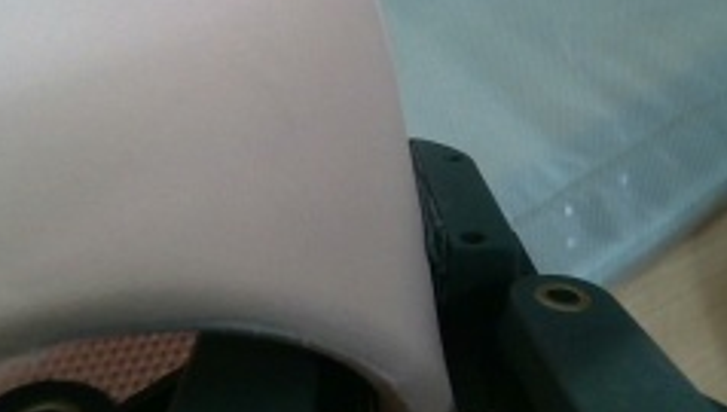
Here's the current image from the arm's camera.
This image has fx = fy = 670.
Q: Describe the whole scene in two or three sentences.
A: A smooth, pale pink curved piece fills much of the left side, with a textured pink surface visible through the opening beneath it. Dark jointed gripper parts are at its right side and under its edge. Behind them lies a shiny light blue sheet, with a light brown surface at the lower right.
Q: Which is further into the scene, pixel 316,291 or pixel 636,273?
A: pixel 636,273
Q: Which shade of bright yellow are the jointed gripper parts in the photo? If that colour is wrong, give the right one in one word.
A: Black
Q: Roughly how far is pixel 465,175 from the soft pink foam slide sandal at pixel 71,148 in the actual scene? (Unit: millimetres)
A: 57 mm
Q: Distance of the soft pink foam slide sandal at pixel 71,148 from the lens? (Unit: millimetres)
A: 73 mm
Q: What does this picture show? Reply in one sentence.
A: It is a close-up of a smooth, pale pink curved object, which looks like the strap of a slide sandal, with dark gripper parts against it.
